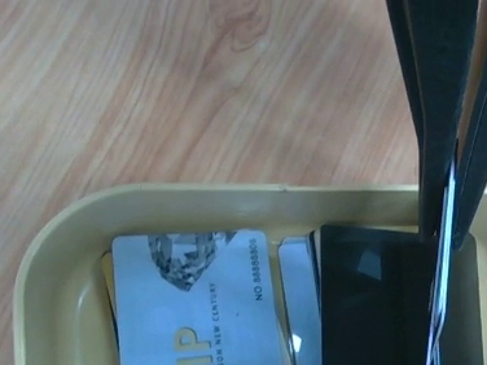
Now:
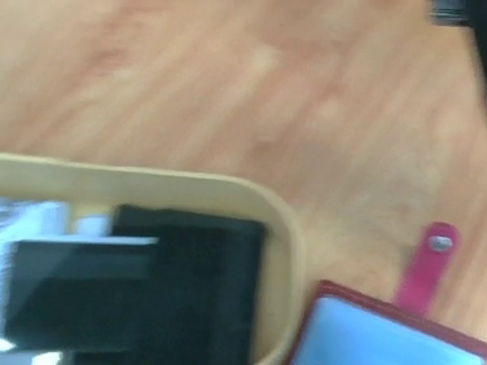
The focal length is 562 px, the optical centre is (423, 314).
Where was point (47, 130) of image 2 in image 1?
[197, 130]
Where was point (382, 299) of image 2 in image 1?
out of view
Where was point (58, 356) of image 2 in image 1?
out of view
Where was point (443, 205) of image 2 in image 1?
out of view
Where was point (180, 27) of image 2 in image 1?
out of view
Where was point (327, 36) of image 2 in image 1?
out of view
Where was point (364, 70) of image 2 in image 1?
out of view
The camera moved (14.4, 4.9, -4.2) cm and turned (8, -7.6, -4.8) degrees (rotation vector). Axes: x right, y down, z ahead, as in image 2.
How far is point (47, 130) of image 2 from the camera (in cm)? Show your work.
Match in image 1: (197, 130)
Lens distortion: too large to triangulate
Depth by eye: about 29.7 cm
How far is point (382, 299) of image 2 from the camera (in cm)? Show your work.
Match in image 1: out of view, so can't triangulate
Depth by eye: about 31.7 cm
